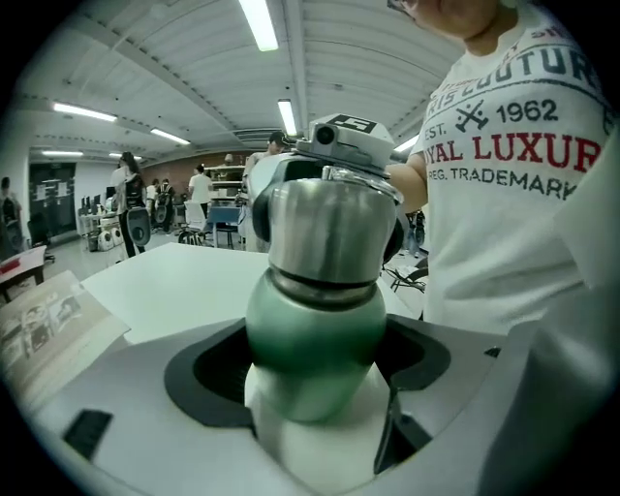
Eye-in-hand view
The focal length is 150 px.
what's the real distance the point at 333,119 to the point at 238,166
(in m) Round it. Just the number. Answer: 4.41
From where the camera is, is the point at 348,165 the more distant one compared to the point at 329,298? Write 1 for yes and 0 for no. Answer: 1
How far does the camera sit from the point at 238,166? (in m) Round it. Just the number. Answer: 3.48
